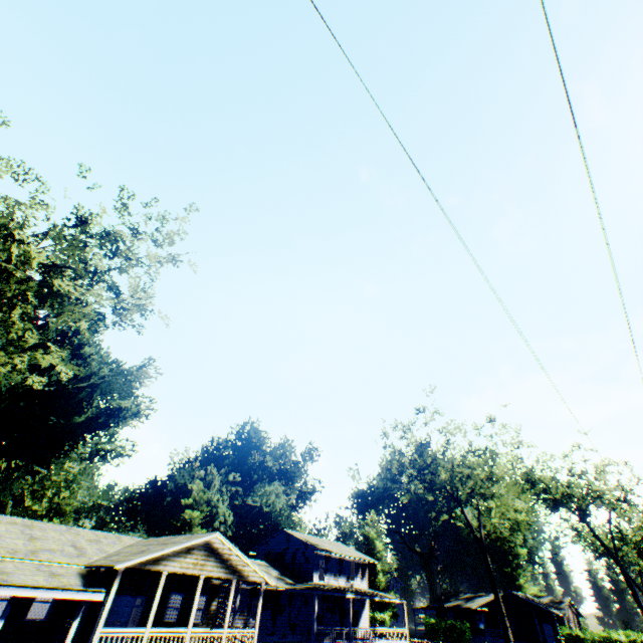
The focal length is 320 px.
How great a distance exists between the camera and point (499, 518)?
37.1 meters

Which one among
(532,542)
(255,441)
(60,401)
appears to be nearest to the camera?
(60,401)

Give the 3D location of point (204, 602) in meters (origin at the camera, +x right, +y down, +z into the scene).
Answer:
(-8.72, 20.92, 23.95)

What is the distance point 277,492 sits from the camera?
50.2 m

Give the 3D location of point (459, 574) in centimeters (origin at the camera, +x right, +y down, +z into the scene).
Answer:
(3365, 6155, 7831)

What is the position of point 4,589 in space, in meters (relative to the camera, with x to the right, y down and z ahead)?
(-13.73, 11.59, 13.92)

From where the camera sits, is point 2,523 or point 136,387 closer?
point 2,523

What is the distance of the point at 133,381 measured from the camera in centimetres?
4794

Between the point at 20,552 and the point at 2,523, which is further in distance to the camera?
the point at 2,523

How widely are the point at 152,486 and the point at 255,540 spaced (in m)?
18.8

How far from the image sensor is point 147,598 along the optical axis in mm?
20516

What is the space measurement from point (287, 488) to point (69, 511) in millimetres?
46674

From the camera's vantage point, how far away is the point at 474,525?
128ft

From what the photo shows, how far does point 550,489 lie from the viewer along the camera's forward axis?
53.1m

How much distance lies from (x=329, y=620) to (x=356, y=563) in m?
7.03

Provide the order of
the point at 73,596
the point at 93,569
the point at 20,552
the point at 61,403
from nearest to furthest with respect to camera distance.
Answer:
the point at 73,596 → the point at 20,552 → the point at 93,569 → the point at 61,403

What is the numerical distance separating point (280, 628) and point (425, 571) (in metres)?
66.0

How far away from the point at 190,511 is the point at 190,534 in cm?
2417

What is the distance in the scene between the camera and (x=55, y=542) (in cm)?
2034

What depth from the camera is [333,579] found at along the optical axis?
36500mm

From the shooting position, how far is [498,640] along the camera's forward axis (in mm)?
47344

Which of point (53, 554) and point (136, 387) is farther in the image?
point (136, 387)

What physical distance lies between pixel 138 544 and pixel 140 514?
36.0 m
